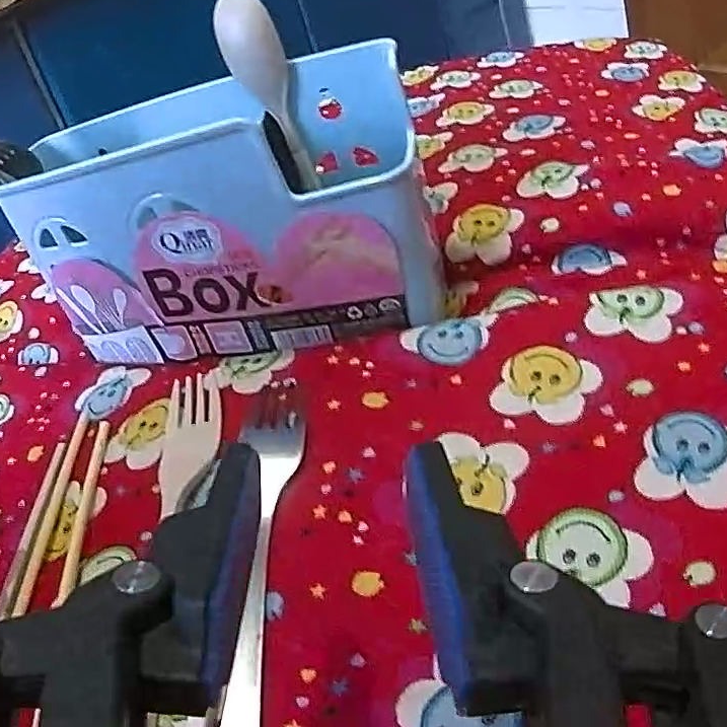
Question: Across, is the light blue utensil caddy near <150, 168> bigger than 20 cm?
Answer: no

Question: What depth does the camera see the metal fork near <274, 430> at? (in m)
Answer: 0.225 m

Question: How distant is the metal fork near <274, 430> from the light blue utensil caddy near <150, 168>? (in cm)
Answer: 10.9 cm

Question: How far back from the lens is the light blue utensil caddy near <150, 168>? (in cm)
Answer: 22.7 cm

